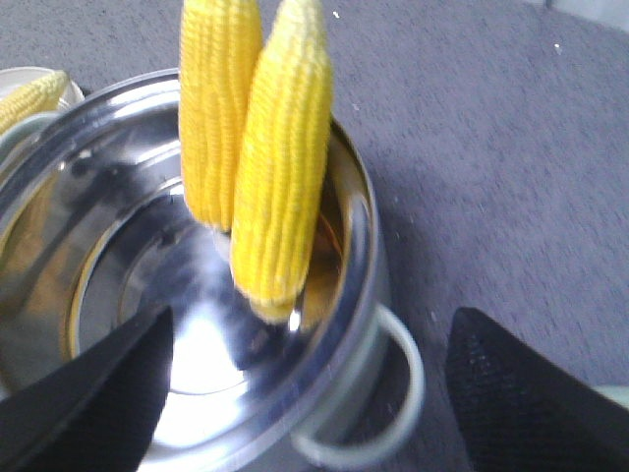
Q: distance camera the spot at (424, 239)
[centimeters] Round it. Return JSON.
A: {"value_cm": 39}
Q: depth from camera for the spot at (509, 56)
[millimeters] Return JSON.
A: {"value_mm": 468}
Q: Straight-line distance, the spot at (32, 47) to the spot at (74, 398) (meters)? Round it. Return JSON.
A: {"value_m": 0.62}
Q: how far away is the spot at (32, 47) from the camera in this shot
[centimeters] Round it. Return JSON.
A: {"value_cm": 57}
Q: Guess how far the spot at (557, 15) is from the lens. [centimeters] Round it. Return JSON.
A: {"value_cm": 49}
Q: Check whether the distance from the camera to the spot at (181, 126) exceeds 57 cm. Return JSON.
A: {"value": false}
